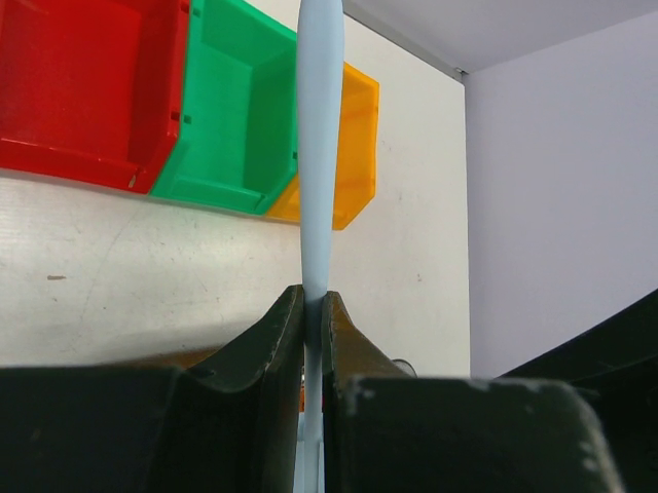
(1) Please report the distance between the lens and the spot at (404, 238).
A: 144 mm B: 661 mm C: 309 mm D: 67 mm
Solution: B: 661 mm
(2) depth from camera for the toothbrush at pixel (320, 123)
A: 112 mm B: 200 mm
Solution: A: 112 mm
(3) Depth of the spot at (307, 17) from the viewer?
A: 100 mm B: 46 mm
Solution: A: 100 mm
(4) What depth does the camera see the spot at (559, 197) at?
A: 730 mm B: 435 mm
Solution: A: 730 mm
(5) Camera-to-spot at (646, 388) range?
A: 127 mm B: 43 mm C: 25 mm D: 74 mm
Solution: A: 127 mm
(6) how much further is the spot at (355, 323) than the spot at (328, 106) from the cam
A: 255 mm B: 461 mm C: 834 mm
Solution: B: 461 mm
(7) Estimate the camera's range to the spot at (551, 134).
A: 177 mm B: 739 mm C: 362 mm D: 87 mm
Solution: B: 739 mm
